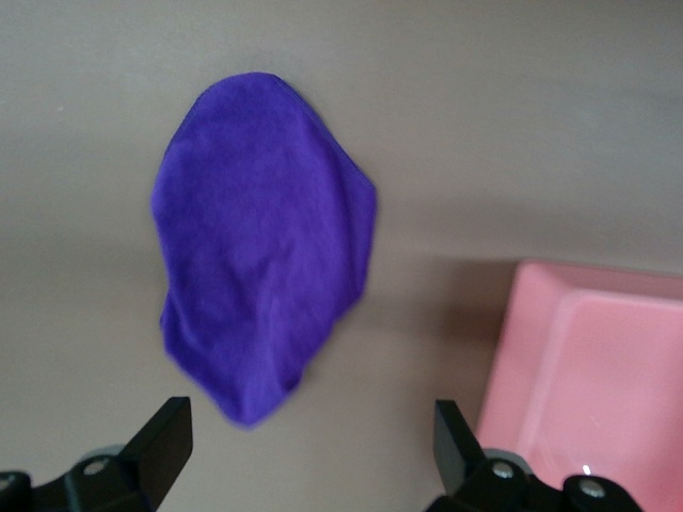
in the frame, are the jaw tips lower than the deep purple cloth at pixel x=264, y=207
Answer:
Yes.
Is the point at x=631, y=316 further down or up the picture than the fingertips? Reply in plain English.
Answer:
In the picture, the point at x=631, y=316 appears further up.
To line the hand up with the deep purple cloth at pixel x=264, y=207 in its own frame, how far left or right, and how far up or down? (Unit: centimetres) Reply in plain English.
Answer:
Aligning the claw with the deep purple cloth at pixel x=264, y=207 in the gripper's own frame takes 5.6 cm left and 8.0 cm up.
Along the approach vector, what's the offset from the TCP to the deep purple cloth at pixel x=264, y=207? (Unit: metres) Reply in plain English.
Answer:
The gripper's remaining advance to be level with the deep purple cloth at pixel x=264, y=207 is 0.200 m.
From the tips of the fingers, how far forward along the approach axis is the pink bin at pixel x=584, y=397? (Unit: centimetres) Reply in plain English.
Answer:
In the pointing direction, the distance still to close between the jaws and the pink bin at pixel x=584, y=397 is 21.7 cm.
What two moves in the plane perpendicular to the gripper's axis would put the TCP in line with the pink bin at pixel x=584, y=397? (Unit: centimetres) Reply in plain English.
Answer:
In the gripper's own frame, pointing the fingers straight at the pink bin at pixel x=584, y=397 calls for a shift of 24.3 cm right and 10.0 cm down.
